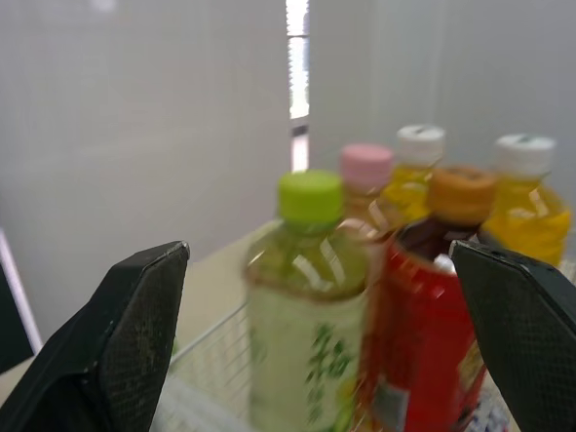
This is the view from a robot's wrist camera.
> Point (441,421) closer than 30cm to the lens?
A) No B) Yes
B)
> Point (404,246) closer than 29cm to the lens?
A) No B) Yes
B)
> Point (398,267) closer than 30cm to the lens?
A) No B) Yes
B)
> Point (543,296) closer than 17cm to the lens?
A) No B) Yes
B)
> Point (306,321) closer than 40cm to the lens?
A) Yes B) No
A)
